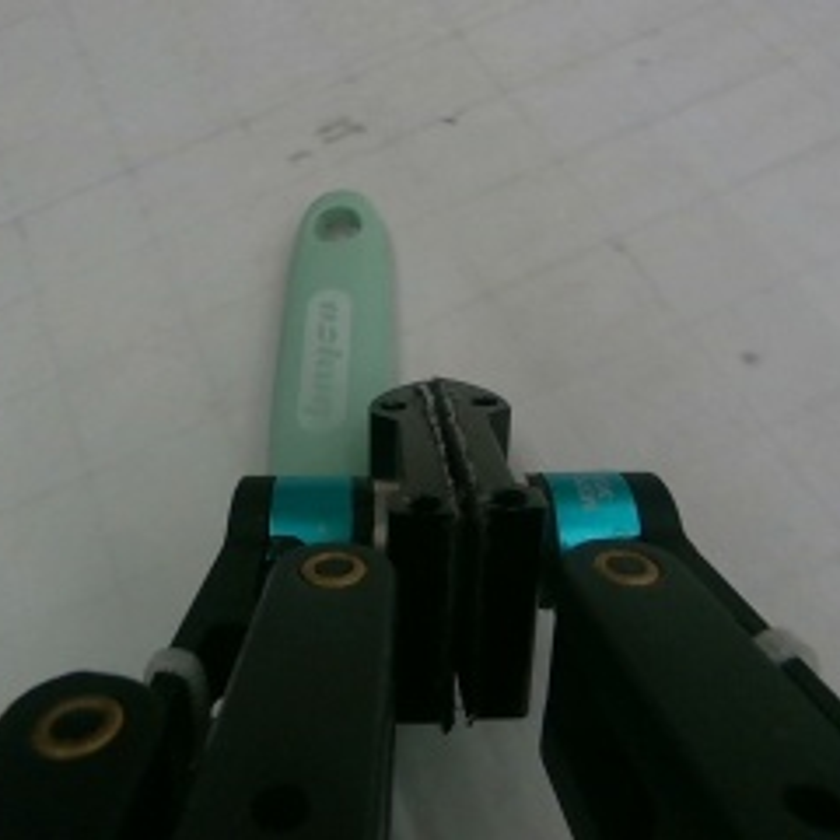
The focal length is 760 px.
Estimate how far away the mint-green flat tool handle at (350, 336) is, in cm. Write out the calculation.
Actual size ≈ 1.8 cm
Edge pixels: (283, 329), (397, 342)
Apparent size = √((397 - 283)² + (342 - 329)²) = 115 px
Depth = focal length · actual size / apparent size = 760 · 1.8 / 115 = 11.9 cm
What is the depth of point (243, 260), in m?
0.13
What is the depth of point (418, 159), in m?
0.14
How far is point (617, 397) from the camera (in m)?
0.11
